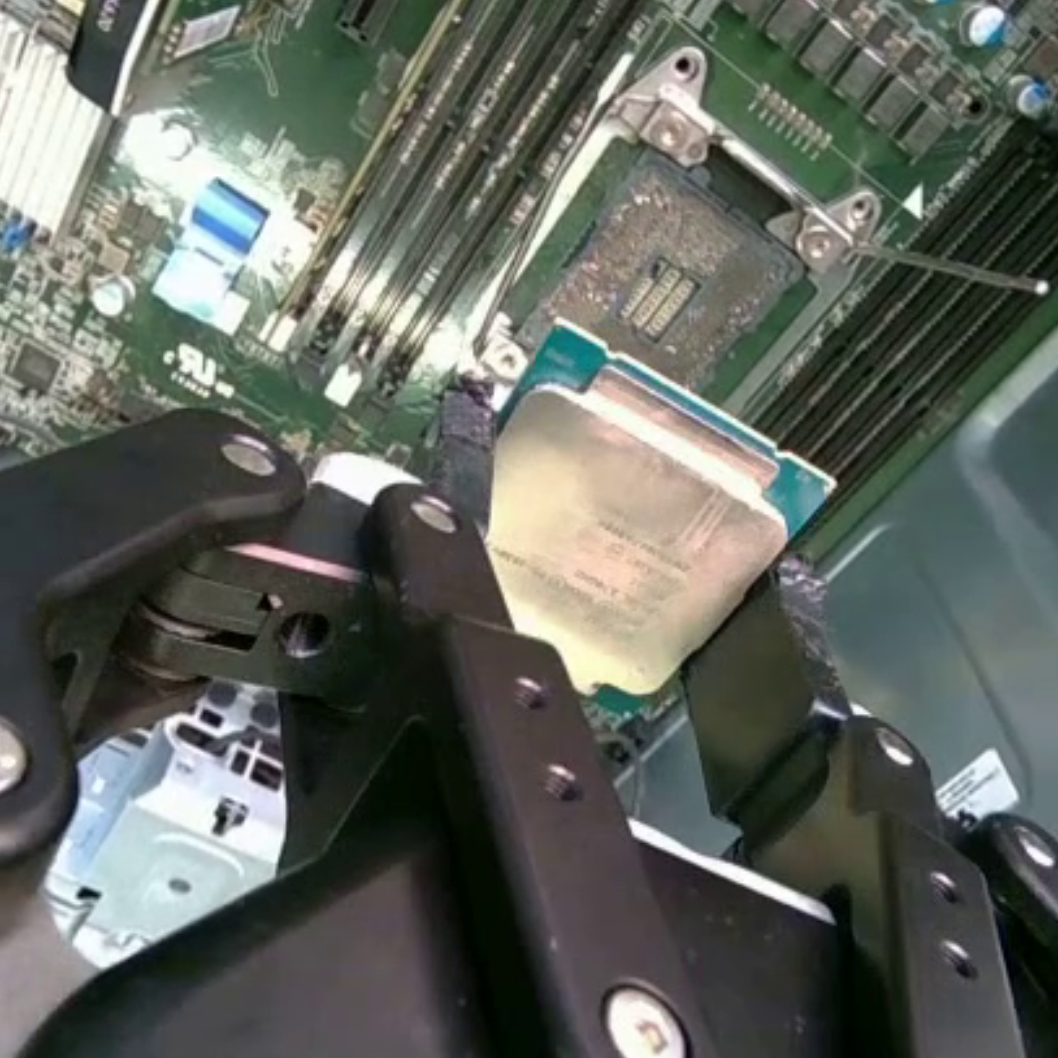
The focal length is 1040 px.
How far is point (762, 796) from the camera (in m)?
0.131
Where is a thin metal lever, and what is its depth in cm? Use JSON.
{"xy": [952, 266], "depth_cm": 26.0}
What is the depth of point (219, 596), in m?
0.099
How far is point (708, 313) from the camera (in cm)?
26.9
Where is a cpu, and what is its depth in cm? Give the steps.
Pixel: (614, 575)
Edges: (496, 453), (739, 602)
Apparent size = sqrt((739 - 496)^2 + (602 - 453)^2) = 285 px
Physical size ≈ 4.2 cm
Distance from the camera = focal length * physical size / apparent size = 1040 * 4.2 / 285 = 15.3 cm
